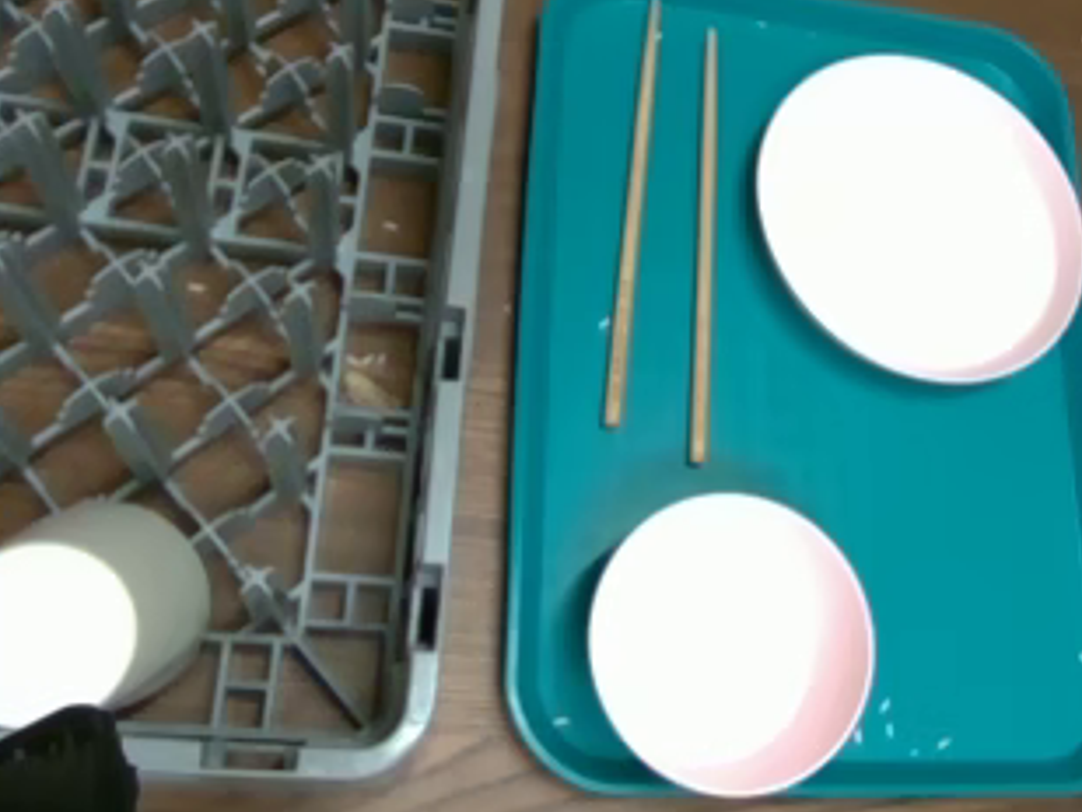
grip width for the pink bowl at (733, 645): 12 cm
